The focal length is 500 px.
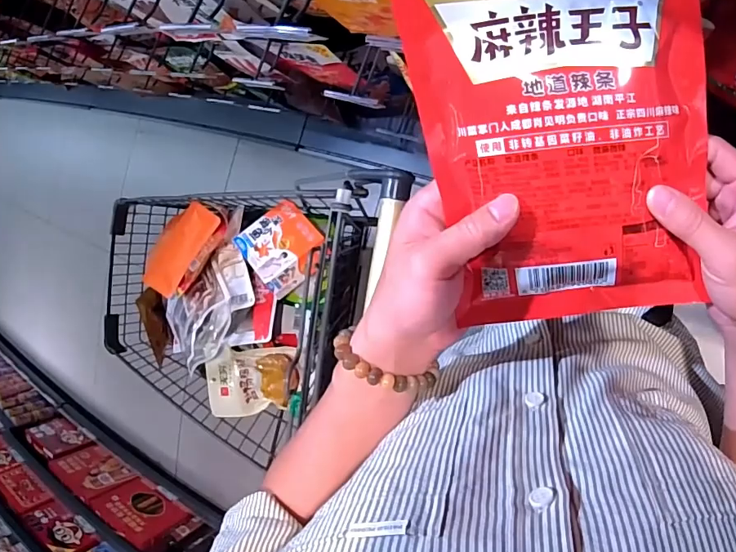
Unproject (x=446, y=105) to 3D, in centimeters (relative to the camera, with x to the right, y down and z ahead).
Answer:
(4.3, -9.7, 27.2)

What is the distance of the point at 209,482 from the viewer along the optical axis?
1839 mm

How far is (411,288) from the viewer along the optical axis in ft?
0.946

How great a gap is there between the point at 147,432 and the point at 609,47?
225.5 cm

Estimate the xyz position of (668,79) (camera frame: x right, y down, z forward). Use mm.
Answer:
(168, -116, 234)

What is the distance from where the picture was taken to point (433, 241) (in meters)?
0.285

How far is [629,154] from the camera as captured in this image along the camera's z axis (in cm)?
25.1

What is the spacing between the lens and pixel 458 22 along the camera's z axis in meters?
0.255

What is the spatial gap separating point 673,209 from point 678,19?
0.114 meters

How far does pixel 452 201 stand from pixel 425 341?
9.1cm

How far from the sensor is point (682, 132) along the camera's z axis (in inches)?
9.61

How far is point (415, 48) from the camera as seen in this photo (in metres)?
0.267

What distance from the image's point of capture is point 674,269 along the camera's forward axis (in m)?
0.277

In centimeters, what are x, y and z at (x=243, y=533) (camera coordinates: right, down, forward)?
(-9.5, 18.6, 32.7)

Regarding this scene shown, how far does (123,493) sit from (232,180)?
1288 millimetres

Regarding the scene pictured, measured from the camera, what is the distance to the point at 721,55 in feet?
1.768
